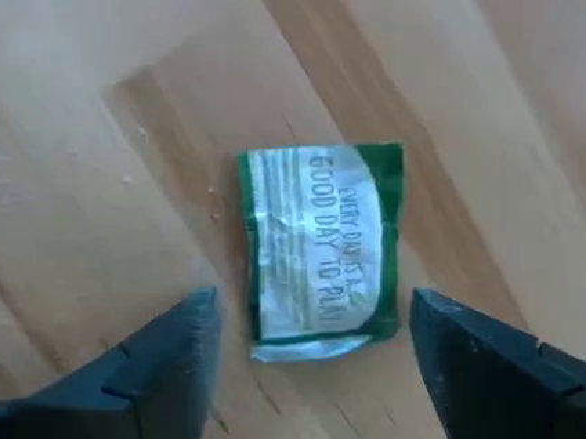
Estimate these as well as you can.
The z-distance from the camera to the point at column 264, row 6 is 103 millimeters.
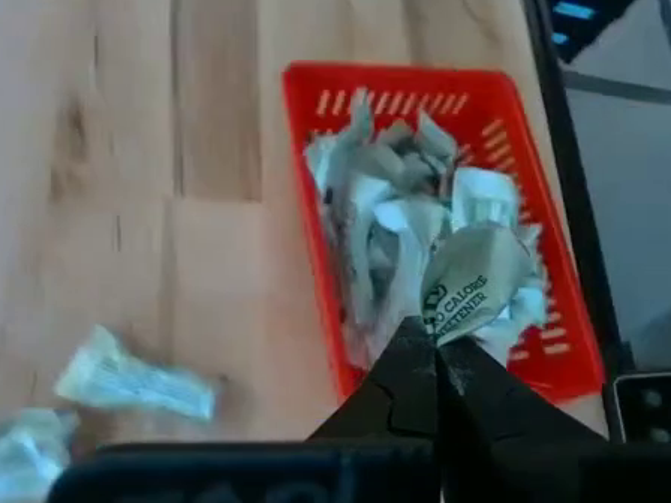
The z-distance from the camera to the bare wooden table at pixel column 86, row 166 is 227 millimeters.
